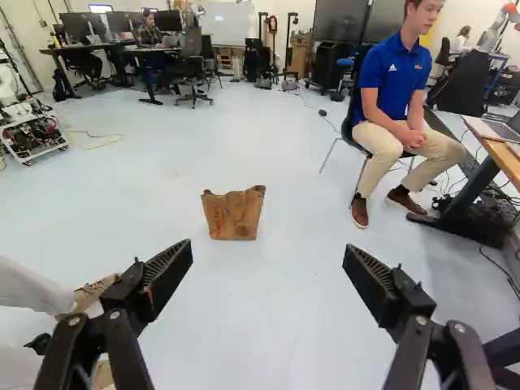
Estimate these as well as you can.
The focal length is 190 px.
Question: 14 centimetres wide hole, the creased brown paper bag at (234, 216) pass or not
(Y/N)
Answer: N

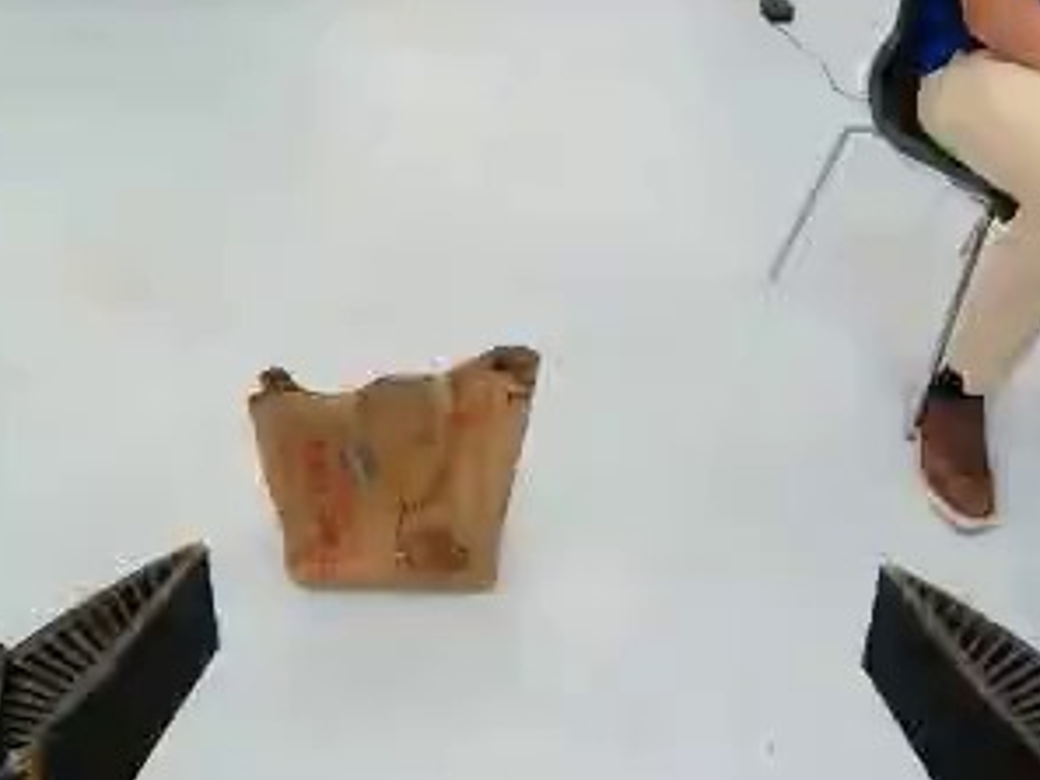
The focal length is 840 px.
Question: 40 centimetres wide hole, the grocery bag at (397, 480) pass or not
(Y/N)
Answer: Y

